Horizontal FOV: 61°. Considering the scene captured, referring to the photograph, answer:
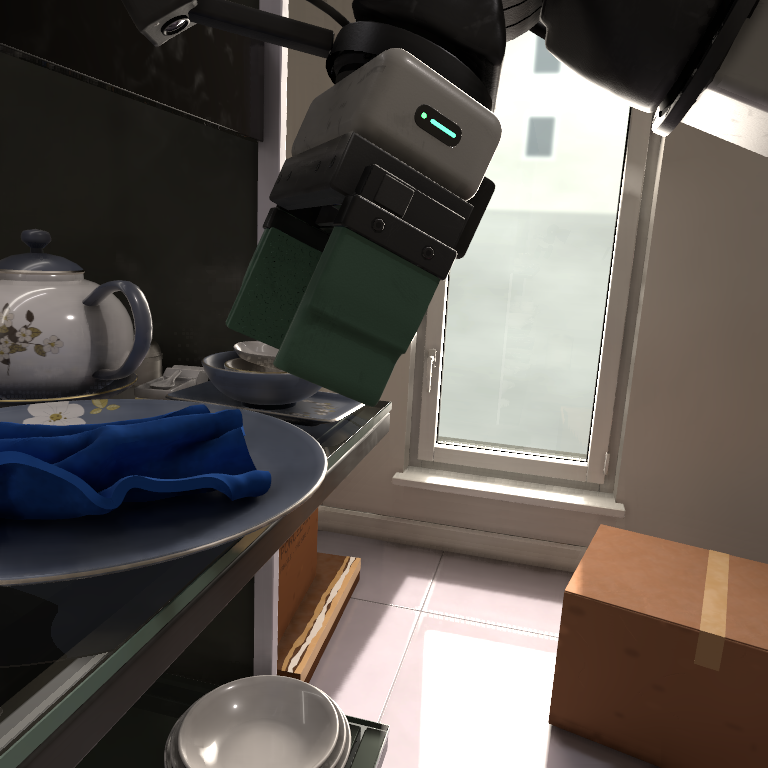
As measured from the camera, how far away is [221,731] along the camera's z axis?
629mm

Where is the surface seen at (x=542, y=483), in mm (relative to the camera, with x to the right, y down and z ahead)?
(588, 369, 2390)

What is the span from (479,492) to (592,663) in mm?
867

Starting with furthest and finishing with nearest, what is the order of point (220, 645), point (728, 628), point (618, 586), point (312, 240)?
point (618, 586) → point (728, 628) → point (220, 645) → point (312, 240)

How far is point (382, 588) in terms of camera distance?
2149 mm

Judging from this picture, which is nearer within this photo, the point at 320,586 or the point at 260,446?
the point at 260,446

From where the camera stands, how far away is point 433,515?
7.987 feet

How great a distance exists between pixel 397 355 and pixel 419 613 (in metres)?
1.940

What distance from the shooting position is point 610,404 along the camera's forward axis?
2.251 meters

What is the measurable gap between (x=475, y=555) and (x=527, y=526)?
0.226m

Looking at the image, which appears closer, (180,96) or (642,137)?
(180,96)

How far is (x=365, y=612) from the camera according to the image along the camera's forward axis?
2.008 m

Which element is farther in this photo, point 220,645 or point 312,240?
point 220,645

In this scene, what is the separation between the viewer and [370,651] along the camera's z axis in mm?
1817

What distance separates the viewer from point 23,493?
294 millimetres

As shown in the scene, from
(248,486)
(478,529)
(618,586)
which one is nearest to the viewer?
(248,486)

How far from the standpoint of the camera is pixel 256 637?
0.702 meters

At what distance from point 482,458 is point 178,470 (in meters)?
2.115

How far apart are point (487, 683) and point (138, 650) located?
1.665 meters

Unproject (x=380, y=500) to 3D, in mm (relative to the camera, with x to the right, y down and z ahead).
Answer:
(-13, 448, 2478)

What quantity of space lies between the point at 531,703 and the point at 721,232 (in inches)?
58.83

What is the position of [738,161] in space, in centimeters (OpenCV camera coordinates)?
(107.5, -67.4, 195.4)

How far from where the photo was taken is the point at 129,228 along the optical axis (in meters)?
0.659
